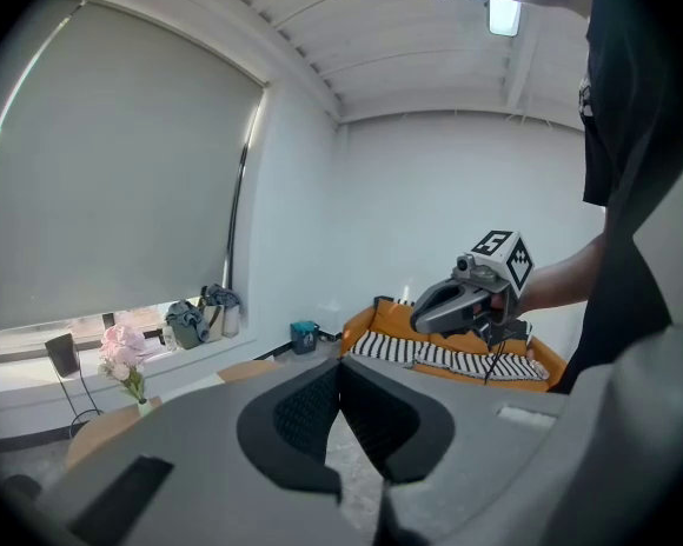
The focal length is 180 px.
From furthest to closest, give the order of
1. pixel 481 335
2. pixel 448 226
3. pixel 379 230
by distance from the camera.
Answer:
pixel 379 230 → pixel 448 226 → pixel 481 335

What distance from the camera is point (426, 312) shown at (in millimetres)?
217

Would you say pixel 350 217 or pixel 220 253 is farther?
pixel 350 217

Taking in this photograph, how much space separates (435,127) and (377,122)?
2.284 feet

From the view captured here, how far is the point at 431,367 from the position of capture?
3.597 feet

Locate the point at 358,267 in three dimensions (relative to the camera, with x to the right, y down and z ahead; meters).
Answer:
(0.191, -0.058, 1.974)

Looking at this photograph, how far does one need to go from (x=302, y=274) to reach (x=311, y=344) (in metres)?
0.743

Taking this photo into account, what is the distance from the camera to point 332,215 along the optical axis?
2.059m

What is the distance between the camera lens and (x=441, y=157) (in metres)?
1.512

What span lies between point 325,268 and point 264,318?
94.9cm

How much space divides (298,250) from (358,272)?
70.5 centimetres

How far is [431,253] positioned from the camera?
64.75 inches

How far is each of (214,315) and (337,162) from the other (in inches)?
81.92

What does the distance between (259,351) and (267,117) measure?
2.054 meters

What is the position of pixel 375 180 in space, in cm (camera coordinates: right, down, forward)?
(37.7, -103.4, 182.9)

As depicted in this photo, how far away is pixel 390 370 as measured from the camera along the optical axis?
0.093 metres

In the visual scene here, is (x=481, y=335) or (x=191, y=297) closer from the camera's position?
(x=481, y=335)

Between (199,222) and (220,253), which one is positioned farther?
(220,253)

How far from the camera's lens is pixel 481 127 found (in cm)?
127.2

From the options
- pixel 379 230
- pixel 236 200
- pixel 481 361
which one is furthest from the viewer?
pixel 379 230

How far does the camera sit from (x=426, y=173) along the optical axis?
159.6 cm

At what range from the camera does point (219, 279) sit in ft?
4.267

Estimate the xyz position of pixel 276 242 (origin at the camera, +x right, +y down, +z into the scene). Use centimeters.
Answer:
(-55.8, -25.5, 145.2)
